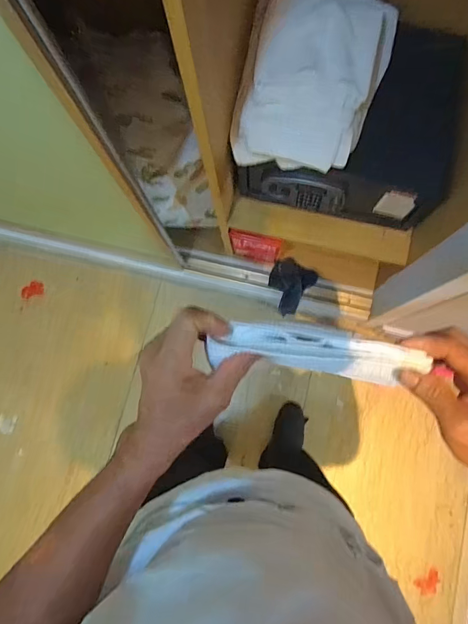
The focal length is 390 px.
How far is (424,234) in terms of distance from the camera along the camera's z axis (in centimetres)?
84.2

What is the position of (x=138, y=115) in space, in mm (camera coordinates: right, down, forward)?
(-207, -432, 869)

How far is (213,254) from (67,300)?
0.49m

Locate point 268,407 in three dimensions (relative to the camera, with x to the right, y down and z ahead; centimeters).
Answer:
(11.0, 29.1, 119.5)

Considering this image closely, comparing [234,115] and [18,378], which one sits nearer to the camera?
[234,115]

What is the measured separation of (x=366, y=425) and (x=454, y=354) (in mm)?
982

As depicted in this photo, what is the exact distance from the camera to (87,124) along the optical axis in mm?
513

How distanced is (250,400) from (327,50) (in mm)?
924

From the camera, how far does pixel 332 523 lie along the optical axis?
39.4 cm

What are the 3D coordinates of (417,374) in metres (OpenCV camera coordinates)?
(0.144, 0.048, 0.295)

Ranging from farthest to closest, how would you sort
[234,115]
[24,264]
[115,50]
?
[24,264] → [115,50] → [234,115]

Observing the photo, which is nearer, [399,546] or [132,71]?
[132,71]

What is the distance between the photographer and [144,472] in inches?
11.98

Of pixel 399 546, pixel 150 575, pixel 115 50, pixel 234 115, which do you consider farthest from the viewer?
pixel 399 546

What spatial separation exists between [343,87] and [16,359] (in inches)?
45.39

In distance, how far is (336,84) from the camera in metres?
0.64

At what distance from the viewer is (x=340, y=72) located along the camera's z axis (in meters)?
0.64

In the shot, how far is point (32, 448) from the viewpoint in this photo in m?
1.20

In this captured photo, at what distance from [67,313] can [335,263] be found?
2.805 feet

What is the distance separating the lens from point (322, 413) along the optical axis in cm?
118.0

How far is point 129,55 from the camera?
804 mm

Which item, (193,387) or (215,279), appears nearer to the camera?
(193,387)

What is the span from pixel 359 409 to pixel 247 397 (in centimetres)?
34.9
